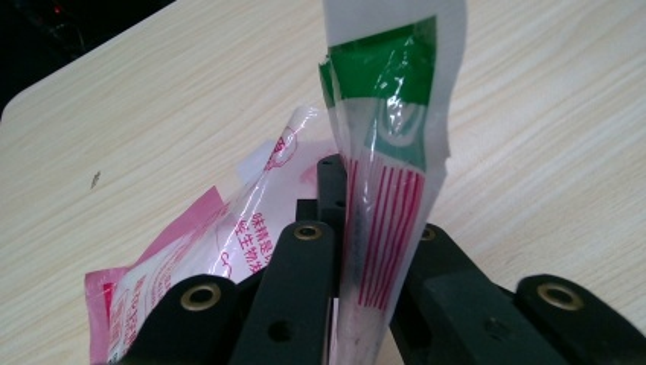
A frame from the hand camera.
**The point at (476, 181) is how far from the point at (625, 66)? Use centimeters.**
About 10.3 centimeters

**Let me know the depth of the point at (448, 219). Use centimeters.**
About 15.9 centimeters

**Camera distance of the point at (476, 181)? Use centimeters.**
About 16.4 centimeters

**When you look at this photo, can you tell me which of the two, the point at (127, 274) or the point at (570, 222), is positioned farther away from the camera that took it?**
The point at (127, 274)

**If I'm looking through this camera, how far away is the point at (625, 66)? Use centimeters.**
About 17.3 centimeters

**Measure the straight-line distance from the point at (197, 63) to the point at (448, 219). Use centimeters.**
About 25.4 centimeters

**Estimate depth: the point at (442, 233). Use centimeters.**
About 8.0 centimeters

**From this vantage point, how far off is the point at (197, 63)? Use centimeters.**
About 29.6 centimeters

